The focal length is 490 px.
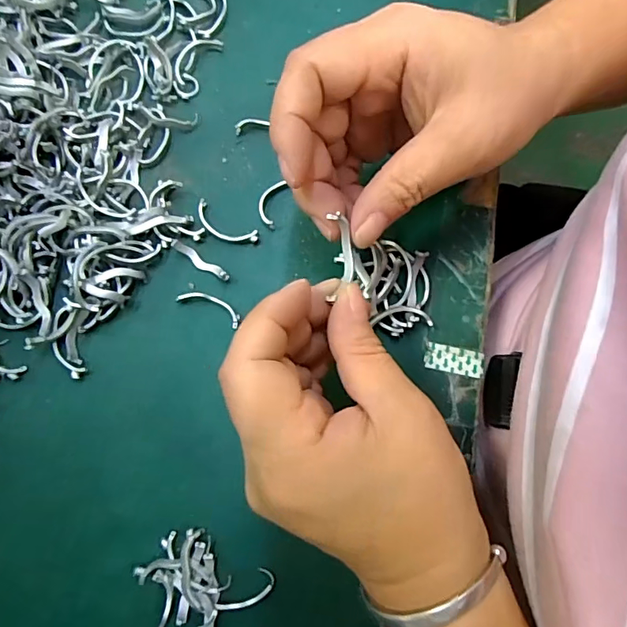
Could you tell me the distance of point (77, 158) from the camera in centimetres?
24.7

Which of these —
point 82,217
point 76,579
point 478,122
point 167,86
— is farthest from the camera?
point 167,86

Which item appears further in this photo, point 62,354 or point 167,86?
point 167,86

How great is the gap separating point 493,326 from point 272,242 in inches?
5.56

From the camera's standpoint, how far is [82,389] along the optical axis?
23.0 cm

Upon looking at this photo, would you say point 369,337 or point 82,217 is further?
point 82,217

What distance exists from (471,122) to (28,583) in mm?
262

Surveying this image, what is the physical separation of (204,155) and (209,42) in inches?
2.66

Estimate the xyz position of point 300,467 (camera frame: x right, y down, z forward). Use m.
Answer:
(-0.004, 0.045, 0.142)

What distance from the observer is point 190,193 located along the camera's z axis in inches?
10.03

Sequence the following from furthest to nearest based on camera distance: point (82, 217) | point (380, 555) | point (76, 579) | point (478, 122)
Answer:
point (82, 217)
point (76, 579)
point (478, 122)
point (380, 555)

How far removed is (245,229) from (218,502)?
13.1 centimetres

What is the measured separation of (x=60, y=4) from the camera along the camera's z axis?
27.3 centimetres

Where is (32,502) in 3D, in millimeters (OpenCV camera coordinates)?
(-127, 86, 219)

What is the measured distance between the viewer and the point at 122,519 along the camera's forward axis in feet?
0.71

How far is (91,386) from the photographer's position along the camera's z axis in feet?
0.76

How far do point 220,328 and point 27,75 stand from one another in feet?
0.57

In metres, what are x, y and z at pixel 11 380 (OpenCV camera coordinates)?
(-0.143, 0.032, 0.230)

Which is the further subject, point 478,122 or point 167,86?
point 167,86

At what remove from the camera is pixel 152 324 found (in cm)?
23.8

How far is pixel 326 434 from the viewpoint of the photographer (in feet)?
0.49

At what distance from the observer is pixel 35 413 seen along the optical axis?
228 mm

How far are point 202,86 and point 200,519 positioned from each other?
0.734ft
